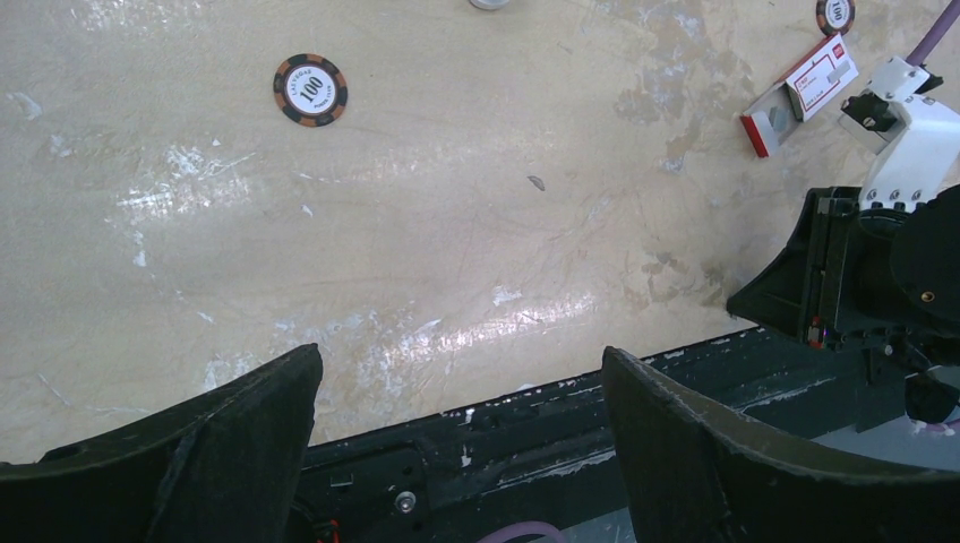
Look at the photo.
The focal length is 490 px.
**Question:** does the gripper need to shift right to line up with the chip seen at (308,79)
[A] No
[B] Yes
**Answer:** A

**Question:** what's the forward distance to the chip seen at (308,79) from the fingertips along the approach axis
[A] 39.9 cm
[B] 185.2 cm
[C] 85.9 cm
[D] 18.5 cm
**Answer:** D

